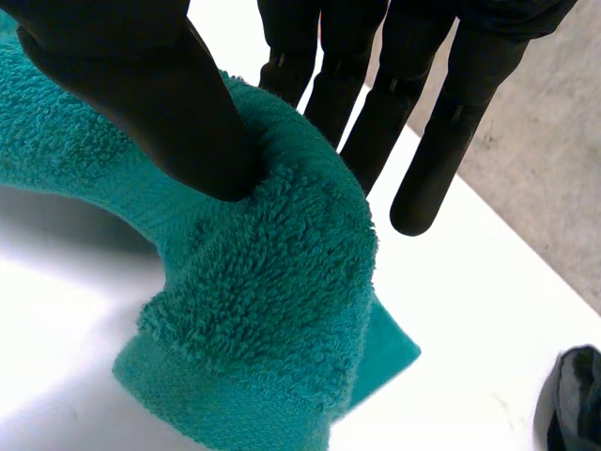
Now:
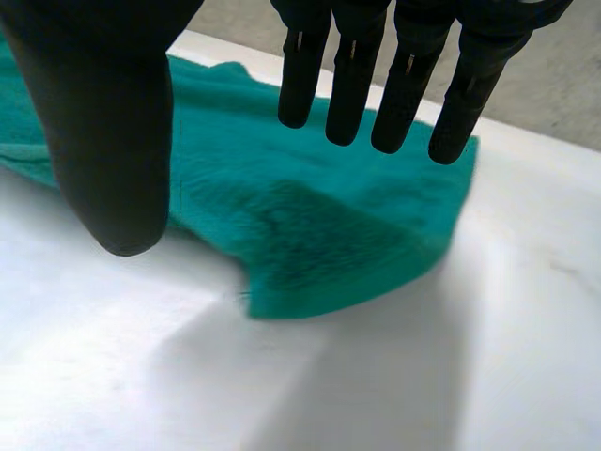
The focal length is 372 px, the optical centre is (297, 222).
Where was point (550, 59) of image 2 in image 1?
[570, 195]
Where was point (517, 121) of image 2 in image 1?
[519, 229]
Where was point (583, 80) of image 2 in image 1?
[585, 224]
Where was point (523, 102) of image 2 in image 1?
[531, 217]
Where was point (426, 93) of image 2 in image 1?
[459, 168]
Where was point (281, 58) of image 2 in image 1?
hidden
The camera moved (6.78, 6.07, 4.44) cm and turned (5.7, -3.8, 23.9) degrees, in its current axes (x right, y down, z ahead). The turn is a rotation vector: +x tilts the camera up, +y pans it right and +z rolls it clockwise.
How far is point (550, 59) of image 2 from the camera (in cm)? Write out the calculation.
In image 1: (570, 195)
Lens distortion: small
Corrected for the turn = (570, 195) rotated by (-5.7, 3.8, -23.9) degrees = (575, 114)
Shift in y = 114 − 59 = 55 px
Pixels from centre = 114 − 222 = -108 px
Depth = (focal length × move down − pixels from centre × move ahead) ÷ shift = (372 × 6.07 − (-108) × 4.44) ÷ 55 = (2258.04 − (-479.52)) ÷ 55 = 2737.56 ÷ 55 = 49.8 cm
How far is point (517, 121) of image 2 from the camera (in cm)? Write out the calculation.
In image 1: (519, 229)
Lens distortion: small
Corrected for the turn = (519, 229) rotated by (-5.7, 3.8, -23.9) degrees = (542, 167)
Shift in y = 167 − 121 = 46 px
Pixels from centre = 167 − 222 = -55 px
Depth = (focal length × move down − pixels from centre × move ahead) ÷ shift = (372 × 6.07 − (-55) × 4.44) ÷ 46 = (2258.04 − (-244.2)) ÷ 46 = 2502.24 ÷ 46 = 54.4 cm
